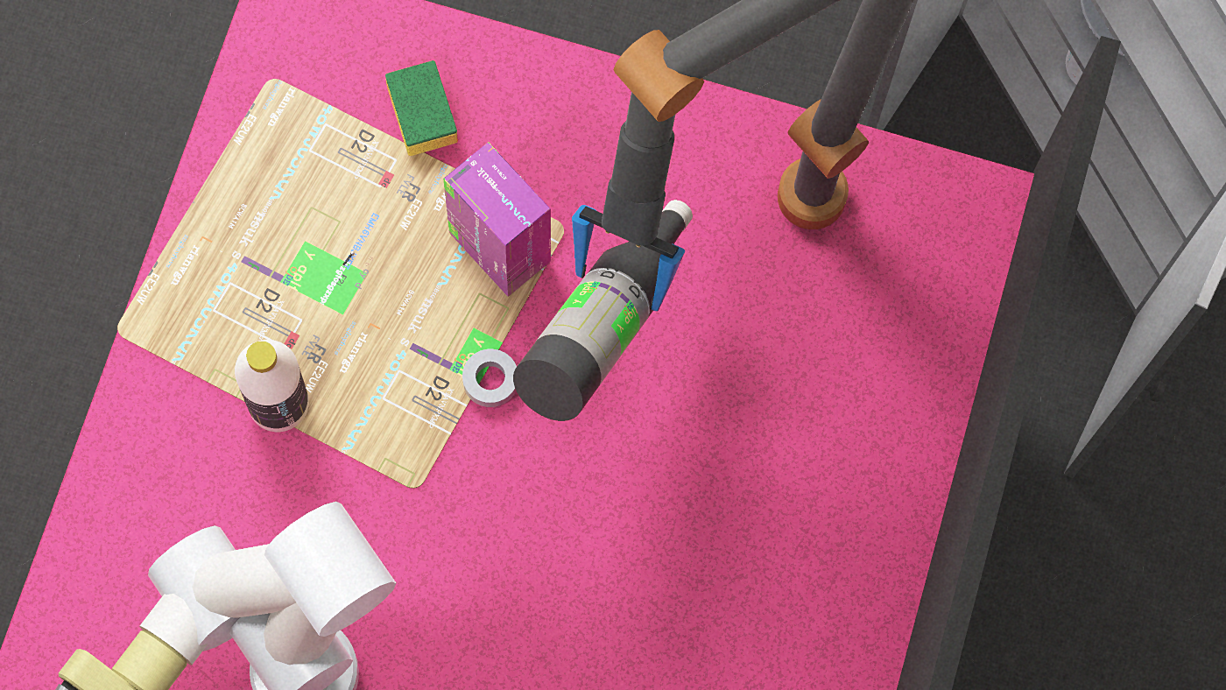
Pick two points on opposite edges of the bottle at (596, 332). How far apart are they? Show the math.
Real size: about 7.4 cm
Edges: (562, 306), (623, 352)
Size in the image = sqrt((623 - 562)^2 + (352 - 306)^2) = 76 px
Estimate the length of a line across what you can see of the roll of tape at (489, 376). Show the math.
Real size: about 6.2 cm
Edges: (489, 349), (489, 406)
Size in the image = 406 - 349 = 57 px
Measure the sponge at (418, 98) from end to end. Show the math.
Real size: about 9.6 cm
Edges: (409, 67), (434, 148)
Size in the image = sqrt((434 - 409)^2 + (148 - 67)^2) = 85 px
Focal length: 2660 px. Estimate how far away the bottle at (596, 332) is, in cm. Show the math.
Distance from the camera = focal length * real size / size in the image = 2660 * 7.4 / 76 = 259.0 cm
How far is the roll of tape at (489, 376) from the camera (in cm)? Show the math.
Distance from the camera = focal length * real size / size in the image = 2660 * 6.2 / 57 = 289.3 cm
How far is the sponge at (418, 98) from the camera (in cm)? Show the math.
Distance from the camera = focal length * real size / size in the image = 2660 * 9.6 / 85 = 300.4 cm
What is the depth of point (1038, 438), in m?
3.686
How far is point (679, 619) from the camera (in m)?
2.808
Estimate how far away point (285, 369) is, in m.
2.721
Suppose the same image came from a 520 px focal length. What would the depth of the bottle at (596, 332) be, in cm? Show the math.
Distance from the camera = focal length * real size / size in the image = 520 * 7.4 / 76 = 50.6 cm
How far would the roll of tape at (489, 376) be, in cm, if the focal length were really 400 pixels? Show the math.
Distance from the camera = focal length * real size / size in the image = 400 * 6.2 / 57 = 43.5 cm
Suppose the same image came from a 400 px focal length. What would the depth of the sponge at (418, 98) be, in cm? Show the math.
Distance from the camera = focal length * real size / size in the image = 400 * 9.6 / 85 = 45.2 cm
